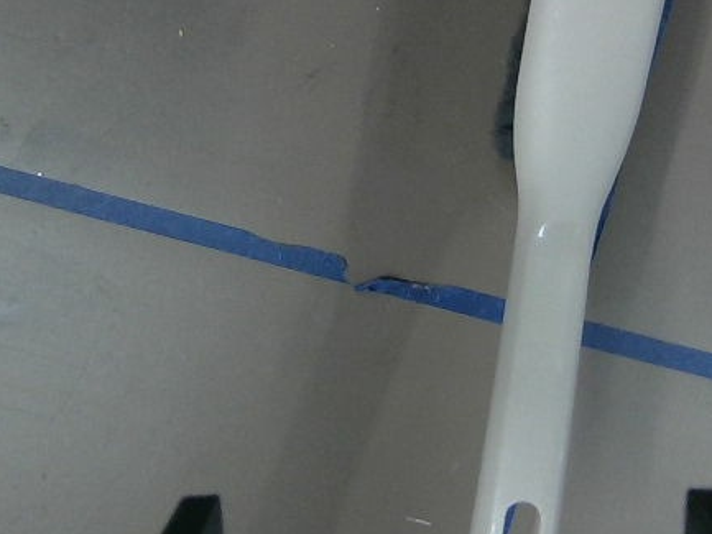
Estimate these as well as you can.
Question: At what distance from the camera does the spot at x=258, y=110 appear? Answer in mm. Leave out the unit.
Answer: 275

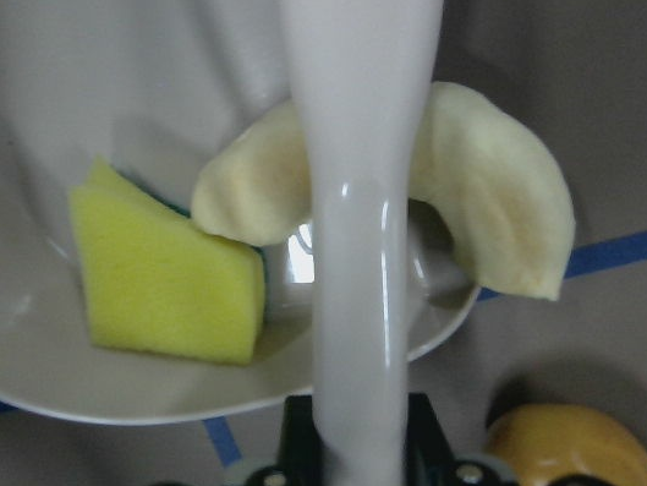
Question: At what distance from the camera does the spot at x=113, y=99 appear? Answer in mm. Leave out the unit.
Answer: 190

